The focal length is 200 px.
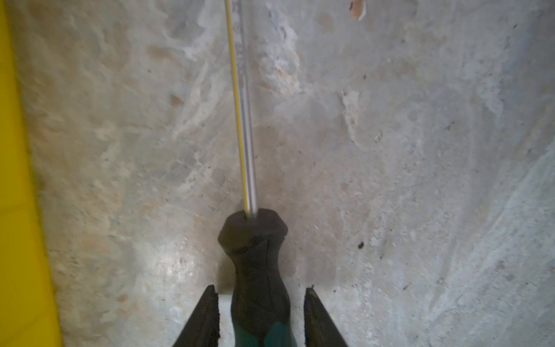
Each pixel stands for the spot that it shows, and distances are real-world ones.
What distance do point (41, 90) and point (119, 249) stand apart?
0.068 metres

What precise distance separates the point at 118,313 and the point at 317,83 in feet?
0.468

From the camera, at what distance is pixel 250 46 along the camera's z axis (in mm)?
85

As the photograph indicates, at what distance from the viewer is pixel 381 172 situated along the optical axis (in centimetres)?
10.4

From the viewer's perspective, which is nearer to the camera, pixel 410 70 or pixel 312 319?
pixel 312 319

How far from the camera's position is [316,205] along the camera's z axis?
0.101 metres

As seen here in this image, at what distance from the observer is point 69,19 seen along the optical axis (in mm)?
74

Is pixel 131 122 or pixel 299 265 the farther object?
pixel 299 265

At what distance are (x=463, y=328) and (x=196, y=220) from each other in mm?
183

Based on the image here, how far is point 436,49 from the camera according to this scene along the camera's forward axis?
9.8 centimetres

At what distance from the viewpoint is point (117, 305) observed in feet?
0.304

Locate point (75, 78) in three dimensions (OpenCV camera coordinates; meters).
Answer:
(-0.079, -0.035, 0.077)

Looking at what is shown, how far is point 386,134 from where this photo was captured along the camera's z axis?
3.98 inches

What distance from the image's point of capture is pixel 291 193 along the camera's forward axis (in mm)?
98

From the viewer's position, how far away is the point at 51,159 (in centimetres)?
7.9

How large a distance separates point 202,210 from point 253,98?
0.175 ft

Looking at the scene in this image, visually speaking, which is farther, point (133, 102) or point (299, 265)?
point (299, 265)

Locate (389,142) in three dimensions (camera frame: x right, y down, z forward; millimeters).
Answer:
(56, -14, 102)

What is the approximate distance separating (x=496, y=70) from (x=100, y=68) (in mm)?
179

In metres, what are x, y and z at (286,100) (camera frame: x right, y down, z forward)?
(0.004, -0.030, 0.091)

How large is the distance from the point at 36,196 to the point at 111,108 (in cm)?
4.8
